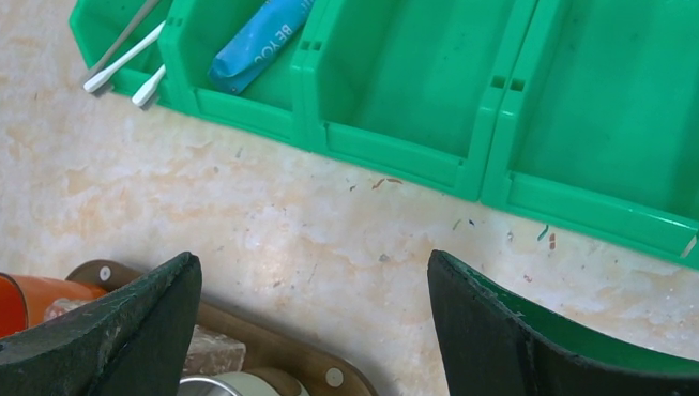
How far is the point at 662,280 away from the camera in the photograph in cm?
27.2

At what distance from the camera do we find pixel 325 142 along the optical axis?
0.315 m

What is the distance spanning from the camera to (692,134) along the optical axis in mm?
280

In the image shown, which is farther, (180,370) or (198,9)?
(198,9)

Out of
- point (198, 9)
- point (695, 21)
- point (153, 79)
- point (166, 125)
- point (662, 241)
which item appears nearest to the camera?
point (662, 241)

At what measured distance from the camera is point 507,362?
89 mm

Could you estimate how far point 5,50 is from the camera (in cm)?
53.6

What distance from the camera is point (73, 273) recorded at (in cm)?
38.4

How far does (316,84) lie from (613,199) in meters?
0.179

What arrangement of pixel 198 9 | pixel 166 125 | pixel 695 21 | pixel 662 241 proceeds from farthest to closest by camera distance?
pixel 166 125
pixel 198 9
pixel 695 21
pixel 662 241

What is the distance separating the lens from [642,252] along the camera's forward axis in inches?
9.98

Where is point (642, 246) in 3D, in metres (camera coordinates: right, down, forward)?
(0.155, 0.026, 0.250)

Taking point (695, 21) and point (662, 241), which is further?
point (695, 21)

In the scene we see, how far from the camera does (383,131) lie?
0.344 meters

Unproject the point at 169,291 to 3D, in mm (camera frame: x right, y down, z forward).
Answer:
(-45, 24, 114)

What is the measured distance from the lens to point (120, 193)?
425 millimetres

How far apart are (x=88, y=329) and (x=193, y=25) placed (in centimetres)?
30.8

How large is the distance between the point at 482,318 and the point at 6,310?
36.9cm

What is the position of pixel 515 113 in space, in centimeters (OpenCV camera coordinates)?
(8.4, -4.3, 23.9)

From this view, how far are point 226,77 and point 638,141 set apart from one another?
0.293 meters

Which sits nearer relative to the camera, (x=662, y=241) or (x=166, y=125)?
(x=662, y=241)

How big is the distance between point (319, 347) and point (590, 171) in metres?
0.214

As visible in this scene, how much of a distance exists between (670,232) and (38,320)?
37.1 centimetres
